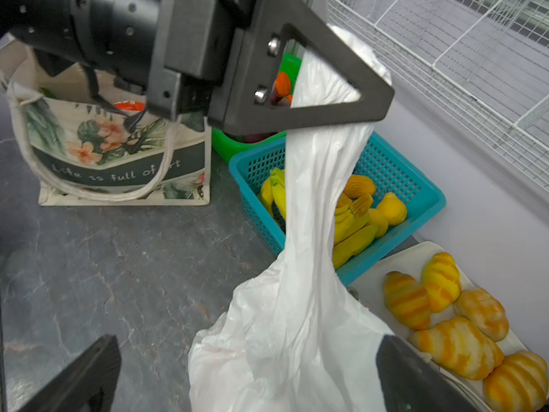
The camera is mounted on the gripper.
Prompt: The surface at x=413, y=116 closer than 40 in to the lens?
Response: yes

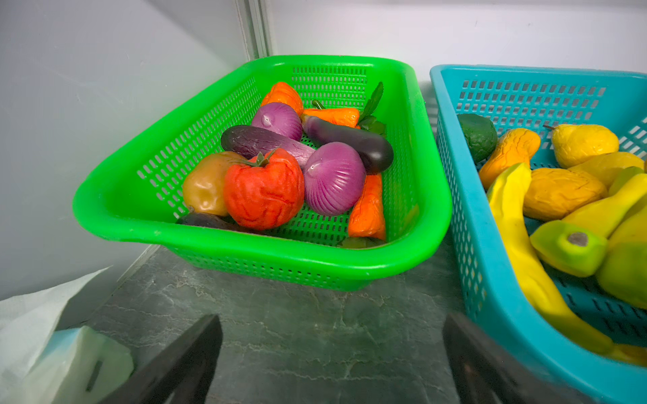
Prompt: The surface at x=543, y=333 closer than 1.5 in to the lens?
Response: no

